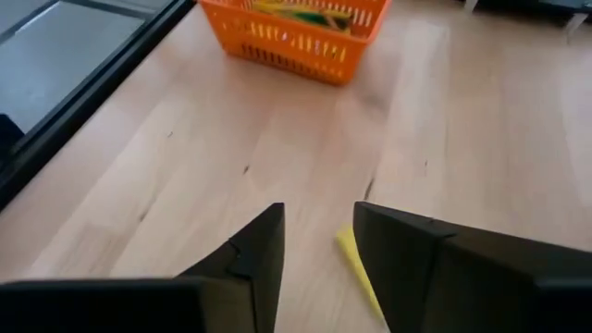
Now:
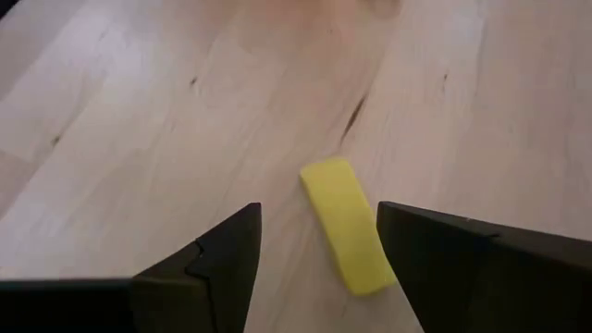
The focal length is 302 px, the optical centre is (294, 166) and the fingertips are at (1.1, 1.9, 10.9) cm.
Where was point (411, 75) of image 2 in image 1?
[402, 162]
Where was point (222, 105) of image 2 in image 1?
[270, 187]
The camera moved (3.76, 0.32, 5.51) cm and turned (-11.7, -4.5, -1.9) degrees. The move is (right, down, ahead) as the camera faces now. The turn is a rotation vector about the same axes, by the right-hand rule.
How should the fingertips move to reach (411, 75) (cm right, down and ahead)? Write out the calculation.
Same point in image 1: (402, 162)
Lens distortion: small
Without the rotation = (402, 162) rotated by (11.7, 4.5, 1.9) degrees = (434, 102)
Shift in y = 102 − 75 = 27 px
Pixels from centre = 102 − 166 = -64 px
Depth = (focal length × move down − pixels from centre × move ahead) ÷ shift = (302 × 0.32 − (-64) × 5.51) ÷ 27 = (96.64 − (-352.64)) ÷ 27 = 449.28 ÷ 27 = 16.6 cm
Right of the camera = (x − centre x) × depth ÷ focal length = (411 − 294) × 16.6 ÷ 302 = 6.4 cm
Down from the camera = (y − centre y) × depth ÷ focal length = (75 − 166) × 16.6 ÷ 302 = -5.0 cm
Offset = (right, down, depth) − fingertips = (6.4, -5.0, 16.6) − (1.1, 1.9, 10.9) = (5.3, -6.9, 5.7) cm
Is that point where the fingertips would close? no
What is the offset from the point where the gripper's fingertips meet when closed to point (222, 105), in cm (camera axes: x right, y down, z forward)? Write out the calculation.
Same point in image 1: (270, 187)
Lens distortion: small
Without the rotation = (270, 187) rotated by (11.7, 4.5, 1.9) degrees = (294, 125)
Shift in x = 294 − 222 = 72 px
Pixels from centre = 294 − 294 = 0 px
Depth = (focal length × move right − pixels from centre × move ahead) ÷ shift = (302 × 3.76 − 0 × 5.51) ÷ 72 = (1135.52 − 0) ÷ 72 = 1135.52 ÷ 72 = 15.8 cm
Right of the camera = (x − centre x) × depth ÷ focal length = (222 − 294) × 15.8 ÷ 302 = -3.8 cm
Down from the camera = (y − centre y) × depth ÷ focal length = (105 − 166) × 15.8 ÷ 302 = -3.2 cm
Offset = (right, down, depth) − fingertips = (-3.8, -3.2, 15.8) − (1.1, 1.9, 10.9) = (-4.9, -5.1, 4.9) cm
Is that point where the fingertips would close? no
